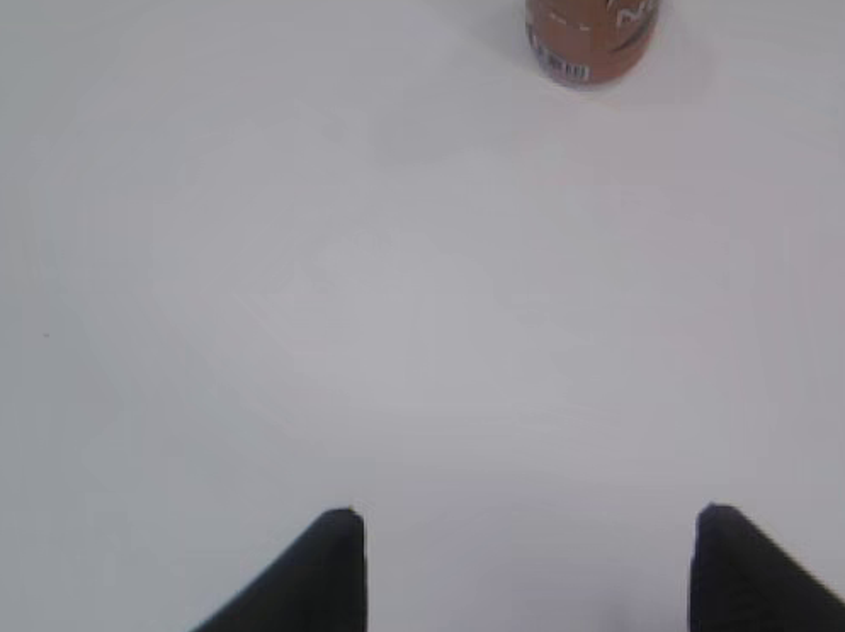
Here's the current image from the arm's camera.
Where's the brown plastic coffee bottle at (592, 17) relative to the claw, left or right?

Right.

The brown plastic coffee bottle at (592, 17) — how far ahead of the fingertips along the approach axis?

24.3 centimetres.

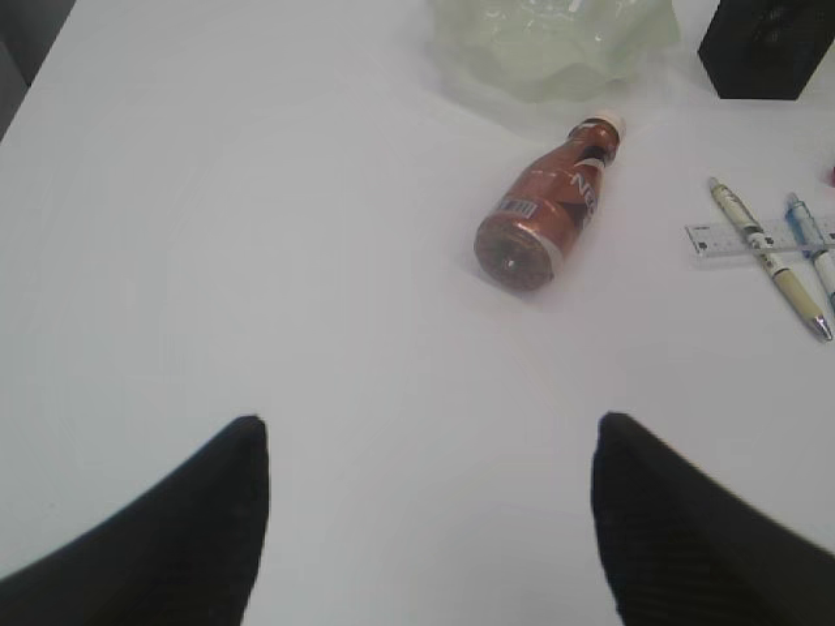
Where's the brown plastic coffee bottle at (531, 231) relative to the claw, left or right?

Right.

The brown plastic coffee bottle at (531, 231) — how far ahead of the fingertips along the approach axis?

27.0 centimetres.

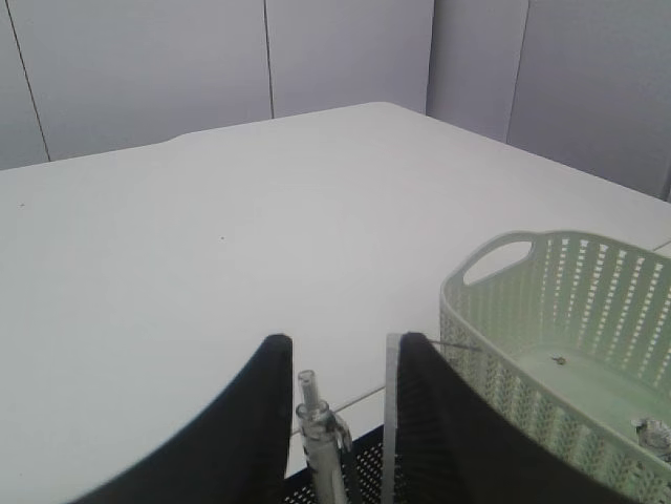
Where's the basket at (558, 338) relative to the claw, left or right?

Right.

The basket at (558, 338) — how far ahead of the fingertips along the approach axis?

22.6 centimetres.

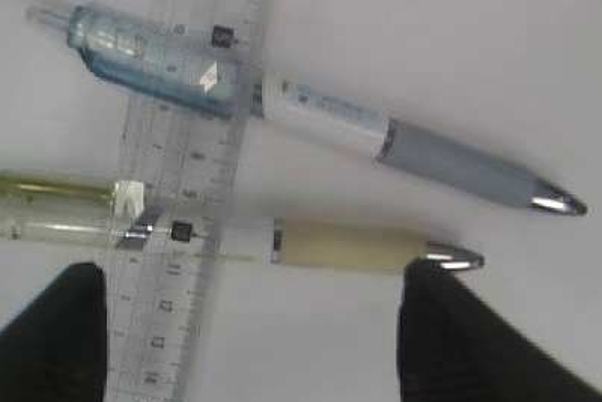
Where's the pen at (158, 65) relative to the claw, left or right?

Left.

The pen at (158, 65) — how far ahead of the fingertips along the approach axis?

7.5 centimetres.

